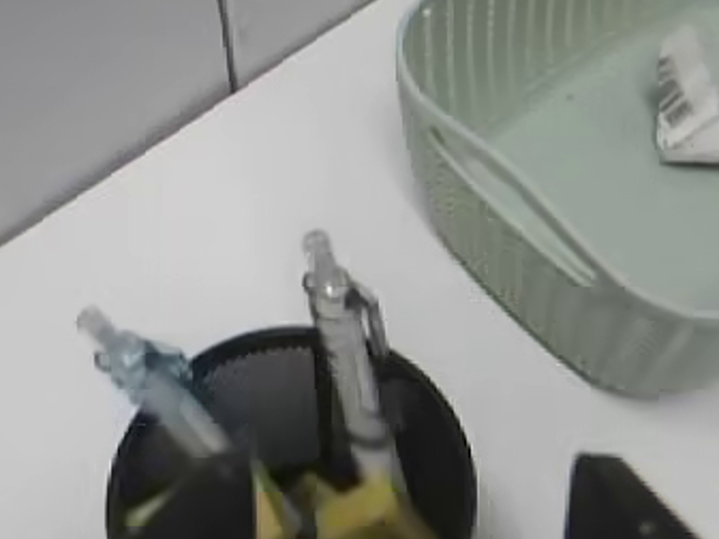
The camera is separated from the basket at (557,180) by 15.7 in.
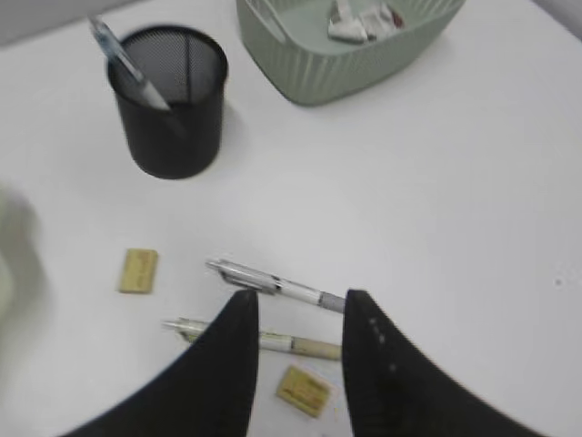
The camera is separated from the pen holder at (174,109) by 11.6 in.
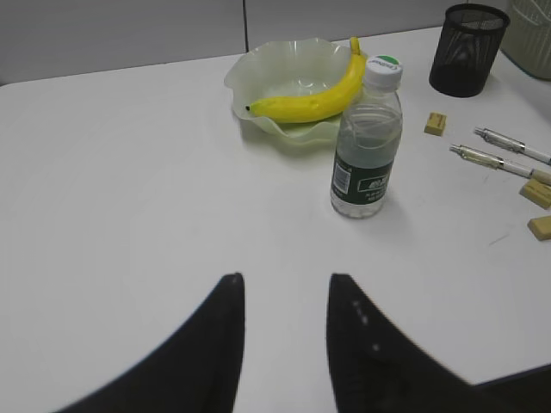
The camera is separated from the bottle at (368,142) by 15.0 in.
